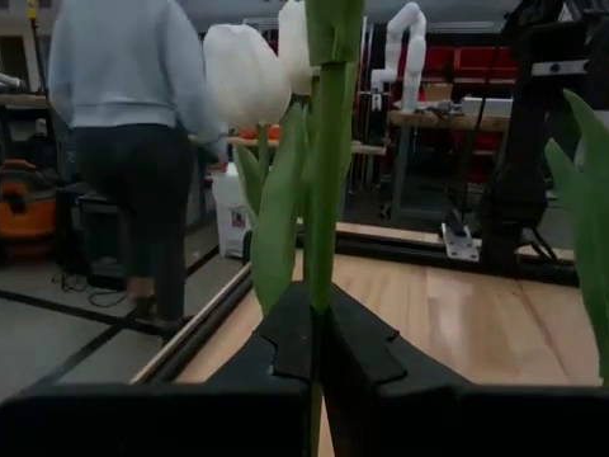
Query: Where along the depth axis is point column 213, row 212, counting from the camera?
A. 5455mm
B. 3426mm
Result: B.
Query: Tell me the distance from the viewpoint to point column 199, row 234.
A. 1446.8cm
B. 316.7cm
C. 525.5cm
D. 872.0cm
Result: B.
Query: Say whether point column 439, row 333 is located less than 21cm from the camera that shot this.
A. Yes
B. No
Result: B.
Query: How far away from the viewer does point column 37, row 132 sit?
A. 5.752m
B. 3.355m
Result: B.
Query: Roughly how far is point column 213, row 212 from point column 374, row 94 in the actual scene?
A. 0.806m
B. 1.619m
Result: B.
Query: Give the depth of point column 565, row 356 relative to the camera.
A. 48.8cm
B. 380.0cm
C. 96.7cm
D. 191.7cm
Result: A.
